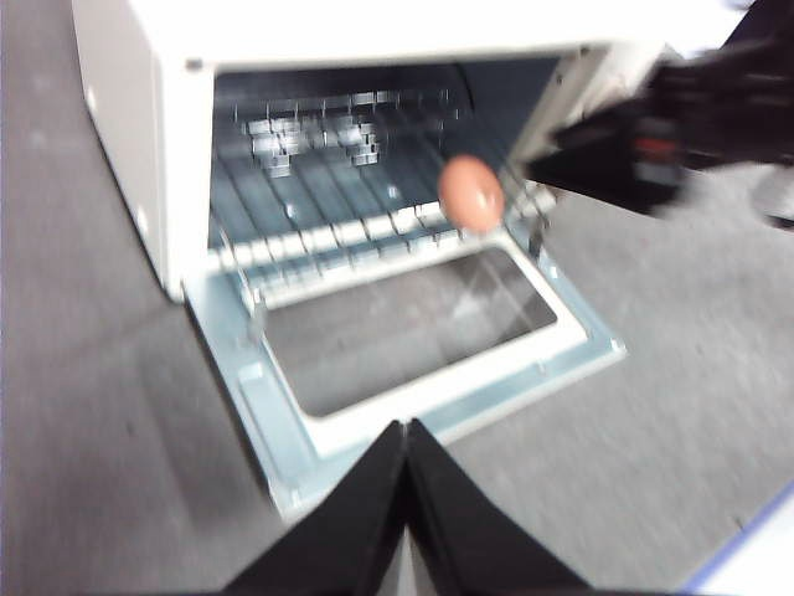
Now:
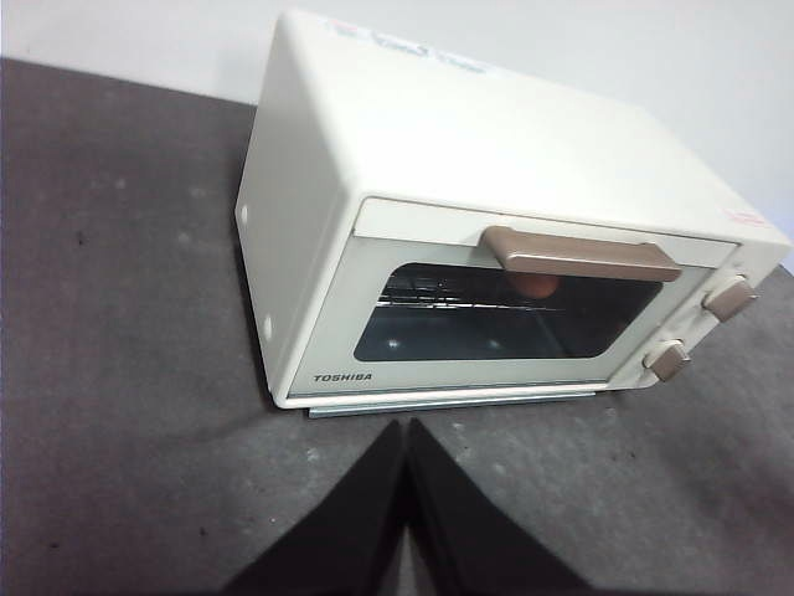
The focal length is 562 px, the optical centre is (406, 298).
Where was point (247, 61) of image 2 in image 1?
out of view
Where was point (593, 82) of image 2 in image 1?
out of view
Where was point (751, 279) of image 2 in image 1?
[633, 79]
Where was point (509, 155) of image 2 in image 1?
out of view
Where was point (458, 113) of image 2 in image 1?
out of view
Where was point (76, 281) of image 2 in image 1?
out of view
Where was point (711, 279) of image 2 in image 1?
[591, 87]
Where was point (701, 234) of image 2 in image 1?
[570, 39]
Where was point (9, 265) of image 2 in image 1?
out of view
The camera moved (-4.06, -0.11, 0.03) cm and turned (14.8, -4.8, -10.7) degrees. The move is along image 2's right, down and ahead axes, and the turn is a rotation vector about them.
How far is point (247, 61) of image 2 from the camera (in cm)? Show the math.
Same point in image 1: out of view, so can't triangulate
Estimated depth ≈ 66.1 cm
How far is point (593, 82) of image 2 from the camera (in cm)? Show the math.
Same point in image 1: out of view, so can't triangulate
Estimated depth ≈ 75.9 cm
